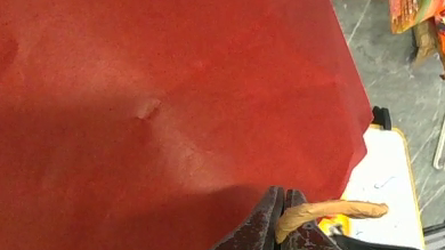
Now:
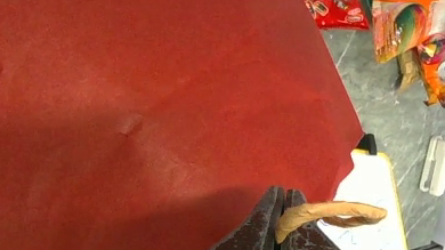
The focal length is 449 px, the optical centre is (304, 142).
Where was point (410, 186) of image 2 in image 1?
[423, 163]
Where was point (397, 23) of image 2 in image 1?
out of view
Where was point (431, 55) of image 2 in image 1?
out of view
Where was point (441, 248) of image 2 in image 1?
out of view
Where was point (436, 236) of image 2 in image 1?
out of view
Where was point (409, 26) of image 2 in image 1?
out of view
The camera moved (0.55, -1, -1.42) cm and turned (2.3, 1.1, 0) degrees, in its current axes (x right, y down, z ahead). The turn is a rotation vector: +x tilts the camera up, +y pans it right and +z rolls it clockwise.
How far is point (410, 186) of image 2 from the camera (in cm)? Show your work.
Match in image 1: (423, 163)
Lens distortion: small
Without the rotation = (423, 163) rotated by (-2.3, -1.1, 0) degrees = (414, 181)
Disparity in y = 181 - 186 = -5 px, too small to triangulate
Estimated depth ≈ 79.7 cm
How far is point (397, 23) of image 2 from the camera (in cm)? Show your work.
Match in image 1: out of view, so can't triangulate
Estimated depth ≈ 52.3 cm
